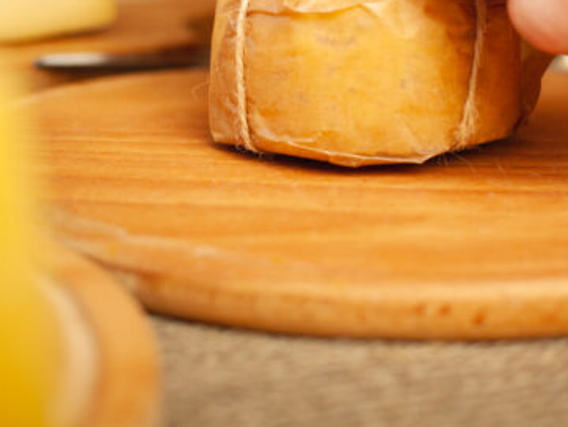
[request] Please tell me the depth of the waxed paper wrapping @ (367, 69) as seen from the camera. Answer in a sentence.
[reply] The distance from the camera to the waxed paper wrapping @ (367, 69) is 42.0 centimetres.
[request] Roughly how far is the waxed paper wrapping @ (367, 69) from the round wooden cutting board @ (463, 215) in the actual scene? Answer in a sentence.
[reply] The distance separating the waxed paper wrapping @ (367, 69) and the round wooden cutting board @ (463, 215) is roughly 5.5 centimetres.
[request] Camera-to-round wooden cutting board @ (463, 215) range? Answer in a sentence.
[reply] The round wooden cutting board @ (463, 215) lies at roughly 38.5 centimetres from the camera.
